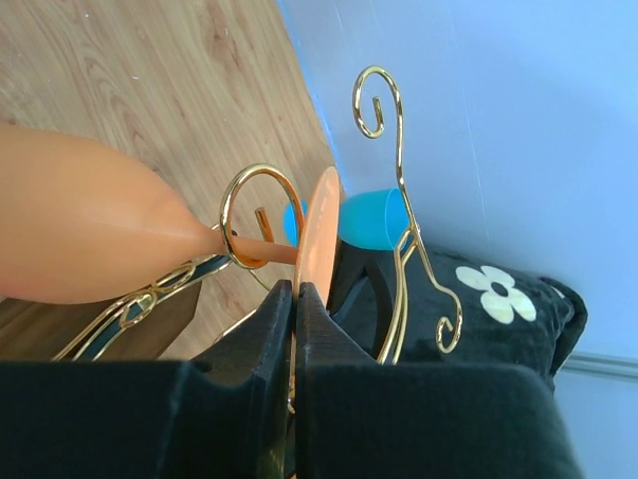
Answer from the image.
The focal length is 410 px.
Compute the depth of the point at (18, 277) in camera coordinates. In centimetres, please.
About 13.7 cm from the camera.

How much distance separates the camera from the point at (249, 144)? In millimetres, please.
It's 556 mm away.

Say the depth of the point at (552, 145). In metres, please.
Looks like 0.575 m.

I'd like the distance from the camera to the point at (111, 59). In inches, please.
15.5 in or so.

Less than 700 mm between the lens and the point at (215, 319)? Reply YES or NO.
YES

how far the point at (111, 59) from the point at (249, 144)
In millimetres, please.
Around 201 mm.

